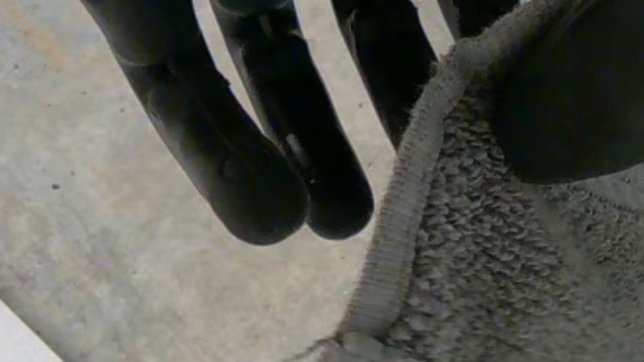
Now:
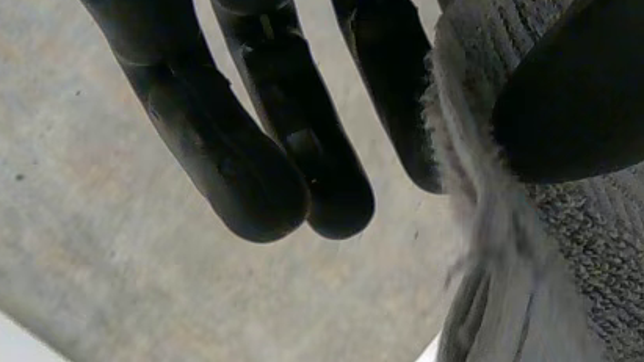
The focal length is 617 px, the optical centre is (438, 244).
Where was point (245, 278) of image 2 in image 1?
[261, 311]
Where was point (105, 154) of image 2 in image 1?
[140, 172]
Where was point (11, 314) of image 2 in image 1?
[29, 320]
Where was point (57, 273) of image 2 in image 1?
[78, 284]
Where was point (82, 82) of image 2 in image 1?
[127, 99]
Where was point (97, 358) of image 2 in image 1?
out of view
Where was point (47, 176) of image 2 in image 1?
[82, 188]
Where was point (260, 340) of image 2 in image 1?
out of view
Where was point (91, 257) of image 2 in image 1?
[113, 273]
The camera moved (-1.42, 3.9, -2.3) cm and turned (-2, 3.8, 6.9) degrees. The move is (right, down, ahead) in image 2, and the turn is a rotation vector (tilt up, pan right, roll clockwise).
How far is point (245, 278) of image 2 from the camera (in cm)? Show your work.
In image 1: (261, 311)
Lens distortion: small
Corrected for the turn = (261, 311) rotated by (2, -3.8, -6.9) degrees = (225, 314)
Shift in y = 314 - 278 = 36 px
Pixels from centre = 314 - 244 = 70 px
Depth = (focal length * move down - pixels from centre * move ahead) / shift = (617 * 3.9 - 70 * (-2.3)) / 36 = (2406.3 - (-161)) / 36 = 2567.3 / 36 = 71.3 cm
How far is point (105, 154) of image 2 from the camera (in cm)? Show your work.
In image 1: (140, 172)
Lens distortion: small
Corrected for the turn = (140, 172) rotated by (2, -3.8, -6.9) degrees = (78, 188)
Shift in y = 188 - 154 = 34 px
Pixels from centre = 188 - 244 = -56 px
Depth = (focal length * move down - pixels from centre * move ahead) / shift = (617 * 3.9 - (-56) * (-2.3)) / 34 = (2406.3 - 128.8) / 34 = 2277.5 / 34 = 67.0 cm
